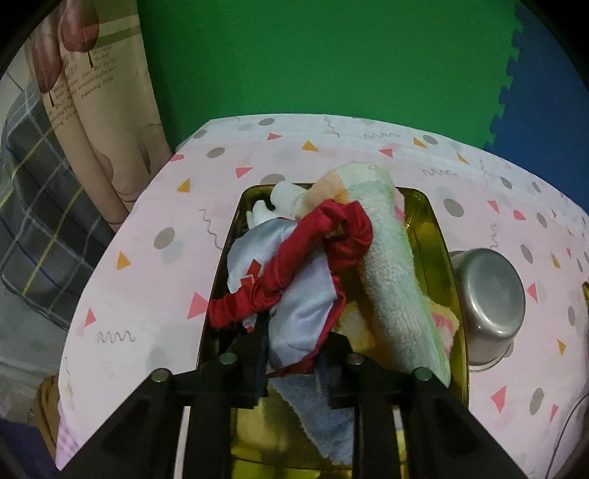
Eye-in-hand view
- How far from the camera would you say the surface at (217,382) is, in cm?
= 6.5
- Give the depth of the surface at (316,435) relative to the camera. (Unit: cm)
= 10.4
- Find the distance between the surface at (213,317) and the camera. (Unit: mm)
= 127
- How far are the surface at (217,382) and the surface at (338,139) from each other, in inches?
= 14.1
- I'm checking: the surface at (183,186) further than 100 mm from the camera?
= yes
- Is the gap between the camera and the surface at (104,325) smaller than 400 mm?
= yes
